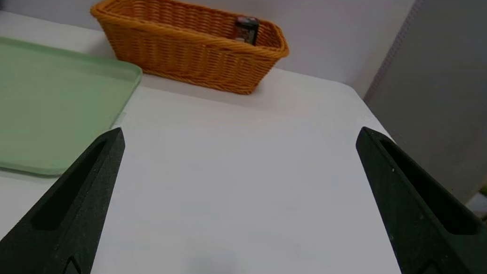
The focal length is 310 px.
(1) Of the two, the grey partition at (450,72) and the orange basket at (192,49), which is closest to the camera?
Solution: The orange basket
(2) The orange basket at (192,49) from the grey partition at (450,72), distance?
Solution: Approx. 612 mm
(3) What's the span of the orange basket at (192,49) along its longest direction?
Solution: Approx. 265 mm
